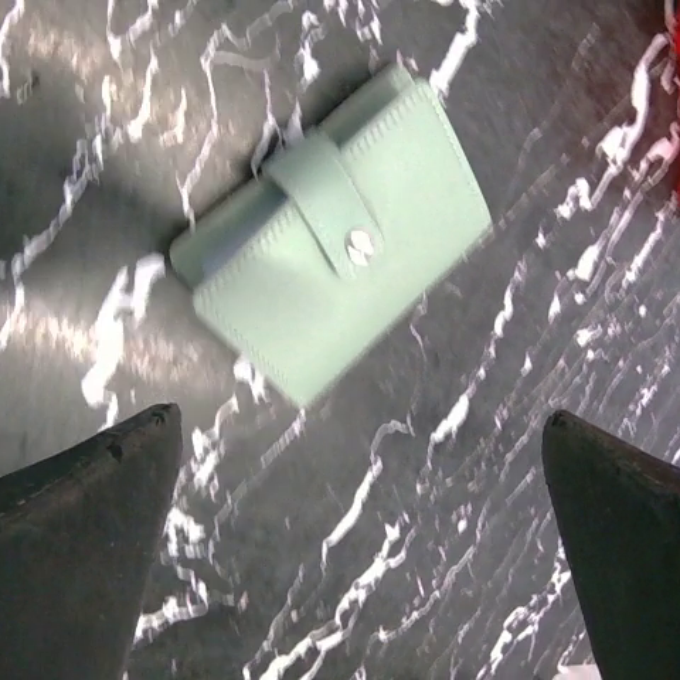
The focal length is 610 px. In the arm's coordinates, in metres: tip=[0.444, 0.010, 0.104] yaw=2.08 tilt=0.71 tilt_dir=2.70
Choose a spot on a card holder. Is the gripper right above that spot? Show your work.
Card holder: at (319, 251)
Going straight down, the gripper lands at: (246, 325)
Error right in the picture ≈ 0.027 m
Error up in the picture ≈ 0.019 m
Picture right, in the arm's axes = (cos(yaw), sin(yaw)) = (cos(2.08), sin(2.08)) = (-0.487, 0.873)
Picture up, in the arm's axes = (-sin(yaw), cos(yaw)) = (-0.873, -0.487)
Move = error right · picture right + error up · picture up = 0.027 · (-0.487, 0.873) + 0.019 · (-0.873, -0.487) = (-0.030, 0.014) m
Target = tip + move = (0.444, 0.010) + (-0.030, 0.014) = (0.414, 0.024) m
Length of the move = √((-0.030)² + 0.014²) = 0.033 m
Lined up (within 0.02 m)? 0.033 ≥ 0.02, so no
